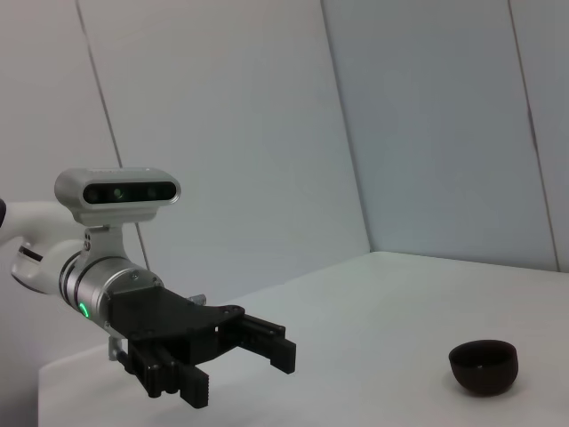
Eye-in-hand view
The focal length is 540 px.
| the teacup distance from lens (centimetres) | 44.6 |
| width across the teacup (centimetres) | 4.8 |
